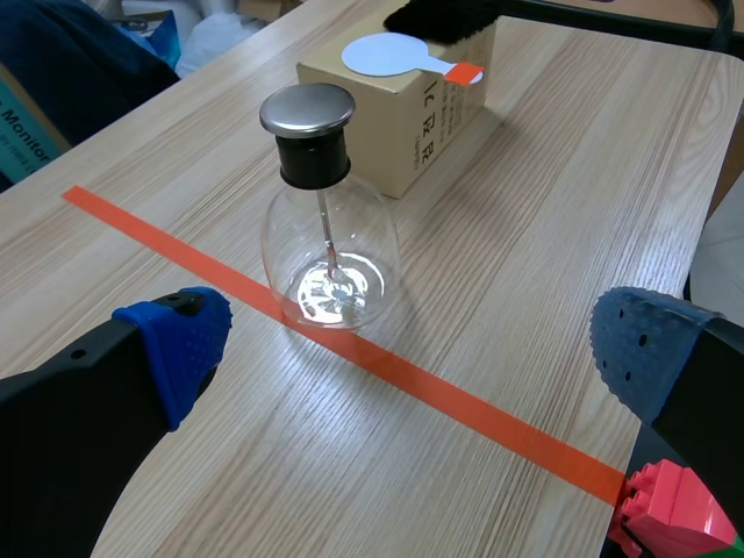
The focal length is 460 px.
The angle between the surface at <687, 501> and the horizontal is 32 degrees.
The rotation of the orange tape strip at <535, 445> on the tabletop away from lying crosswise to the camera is 33 degrees.
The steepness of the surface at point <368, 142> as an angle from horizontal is 90 degrees.
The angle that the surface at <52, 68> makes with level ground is 76 degrees.
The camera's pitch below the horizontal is 52 degrees.
